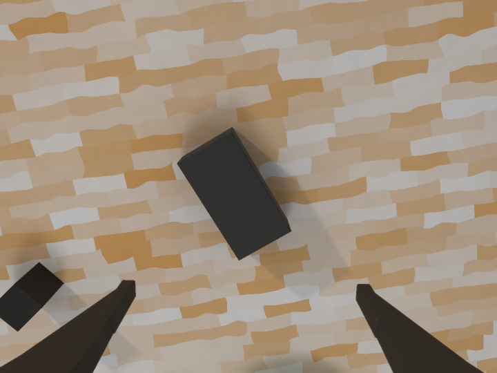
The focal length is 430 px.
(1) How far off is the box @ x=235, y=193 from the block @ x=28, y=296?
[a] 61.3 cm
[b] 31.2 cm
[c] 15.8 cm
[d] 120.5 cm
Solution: [c] 15.8 cm
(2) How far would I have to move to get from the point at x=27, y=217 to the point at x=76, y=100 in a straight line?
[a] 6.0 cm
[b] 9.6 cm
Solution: [b] 9.6 cm
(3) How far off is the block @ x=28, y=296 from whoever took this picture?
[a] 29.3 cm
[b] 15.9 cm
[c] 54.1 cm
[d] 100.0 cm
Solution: [a] 29.3 cm
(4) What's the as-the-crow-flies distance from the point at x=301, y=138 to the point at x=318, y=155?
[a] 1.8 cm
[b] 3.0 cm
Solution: [a] 1.8 cm
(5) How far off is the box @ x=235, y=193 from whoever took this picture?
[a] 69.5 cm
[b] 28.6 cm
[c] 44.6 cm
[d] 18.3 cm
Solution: [b] 28.6 cm
